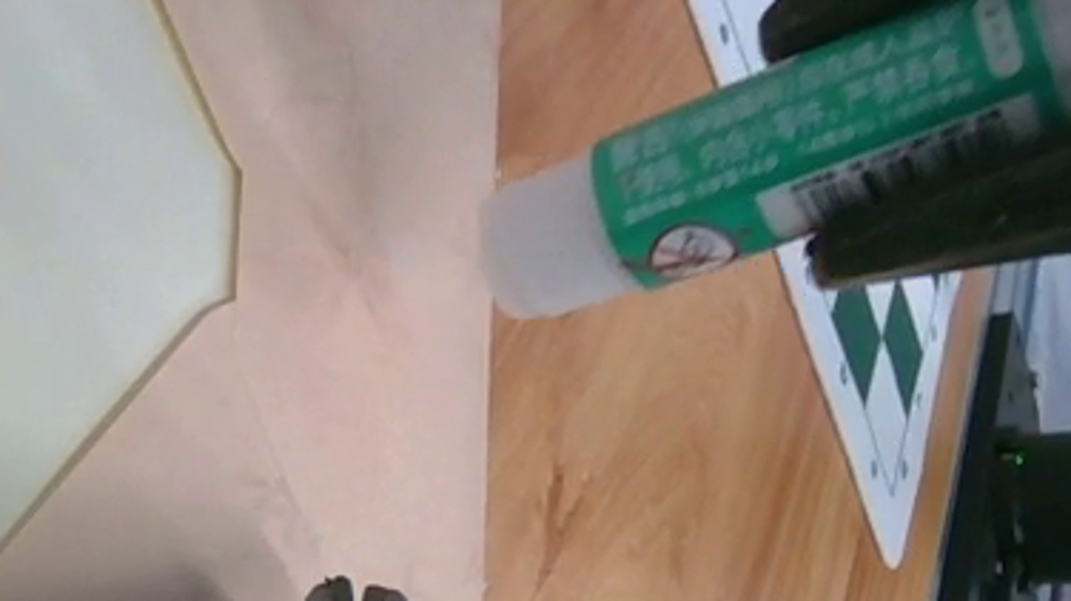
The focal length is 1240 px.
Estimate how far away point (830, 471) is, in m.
0.354
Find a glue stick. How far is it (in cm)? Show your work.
Location: (938, 86)
Edges: (811, 53), (870, 198)
Apparent size = sqrt((870 - 811)^2 + (198 - 53)^2) = 157 px
Actual size ≈ 1.6 cm
Depth = focal length * actual size / apparent size = 1240 * 1.6 / 157 = 12.6 cm
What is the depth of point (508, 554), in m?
0.213
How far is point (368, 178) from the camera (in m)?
0.187
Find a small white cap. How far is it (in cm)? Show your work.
Location: (554, 269)
Edges: (523, 180), (573, 308)
Apparent size = sqrt((573 - 523)^2 + (308 - 180)^2) = 137 px
Actual size ≈ 1.7 cm
Depth = focal length * actual size / apparent size = 1240 * 1.7 / 137 = 15.4 cm
